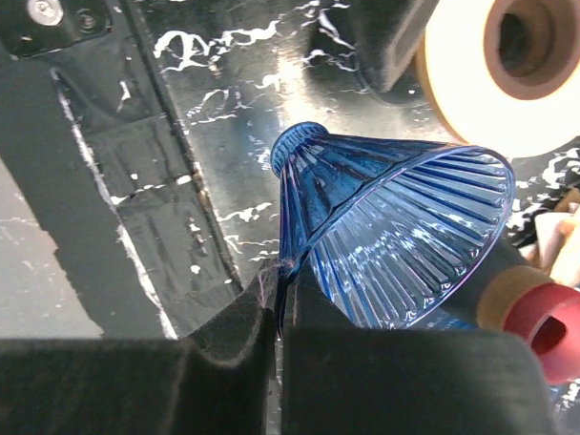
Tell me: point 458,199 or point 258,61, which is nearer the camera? Point 458,199
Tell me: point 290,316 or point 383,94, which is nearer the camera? Point 290,316
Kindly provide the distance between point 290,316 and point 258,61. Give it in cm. Approx. 26.3 centimeters
